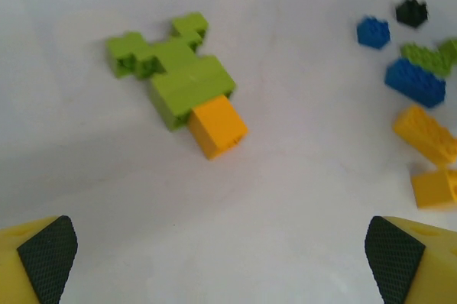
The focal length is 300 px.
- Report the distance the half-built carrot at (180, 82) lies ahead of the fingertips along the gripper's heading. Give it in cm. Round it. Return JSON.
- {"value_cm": 17}
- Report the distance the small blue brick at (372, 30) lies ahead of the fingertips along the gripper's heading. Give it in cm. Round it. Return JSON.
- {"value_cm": 30}
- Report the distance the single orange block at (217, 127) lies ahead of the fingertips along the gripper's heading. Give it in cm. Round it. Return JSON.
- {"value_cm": 14}
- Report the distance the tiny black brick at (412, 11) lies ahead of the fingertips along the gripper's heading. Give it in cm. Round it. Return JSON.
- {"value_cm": 35}
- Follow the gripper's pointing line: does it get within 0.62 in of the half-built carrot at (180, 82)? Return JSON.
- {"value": false}
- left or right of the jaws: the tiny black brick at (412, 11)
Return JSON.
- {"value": "right"}
